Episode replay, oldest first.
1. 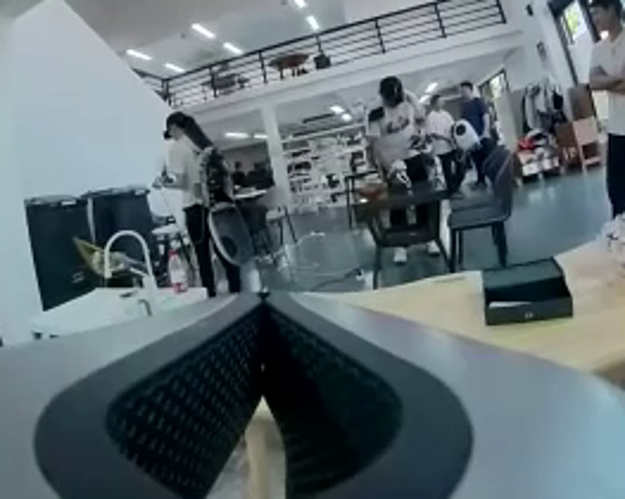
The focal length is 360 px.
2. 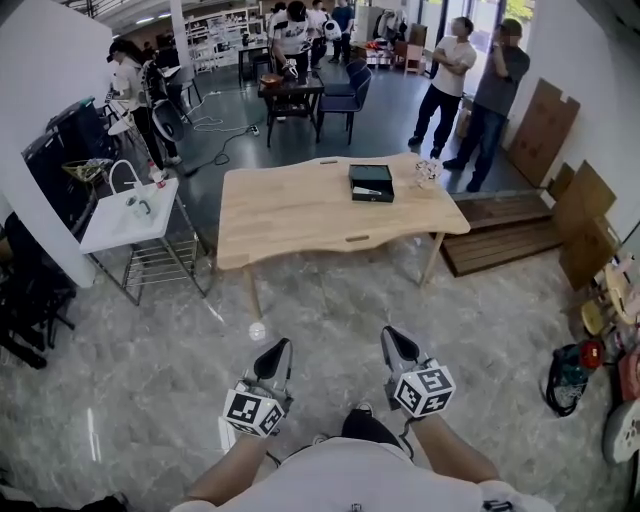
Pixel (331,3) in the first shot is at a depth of 593 cm.
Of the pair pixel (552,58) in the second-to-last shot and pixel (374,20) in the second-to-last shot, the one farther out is pixel (374,20) in the second-to-last shot.
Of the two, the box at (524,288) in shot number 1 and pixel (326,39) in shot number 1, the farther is pixel (326,39) in shot number 1.
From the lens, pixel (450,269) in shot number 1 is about 241 cm away.
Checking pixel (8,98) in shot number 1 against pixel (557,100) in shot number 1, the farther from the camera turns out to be pixel (557,100) in shot number 1.
